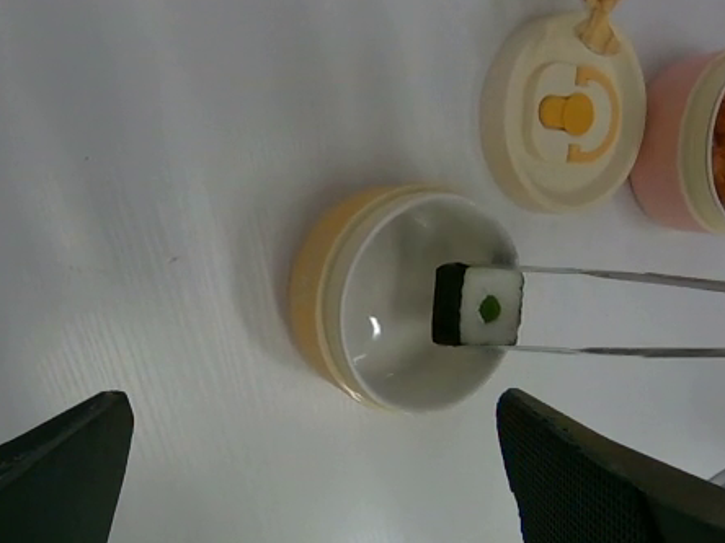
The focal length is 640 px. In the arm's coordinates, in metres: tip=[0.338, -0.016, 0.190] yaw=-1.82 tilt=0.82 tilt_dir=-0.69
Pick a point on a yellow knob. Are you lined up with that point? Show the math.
Yellow knob: at (565, 113)
Spot straight below the gripper: (159, 317)
Offset right in the image ≈ 0.235 m
Offset up in the image ≈ 0.108 m
Image right, in the arm's axes = (cos(yaw), sin(yaw)) = (cos(-1.82), sin(-1.82)) = (-0.247, -0.969)
Image up, in the arm's axes = (-sin(yaw), cos(yaw)) = (0.969, -0.247)
Move = offset right × image right + offset up × image up = 0.235 × (-0.247, -0.969) + 0.108 × (0.969, -0.247) = (0.047, -0.254) m
Goal = tip + move = (0.338, -0.016) + (0.047, -0.254) = (0.385, -0.270) m
Distance to move = √(0.047² + (-0.254)²) = 0.258 m
Lined up (within 0.02 m)? 0.258 ≥ 0.02, so no
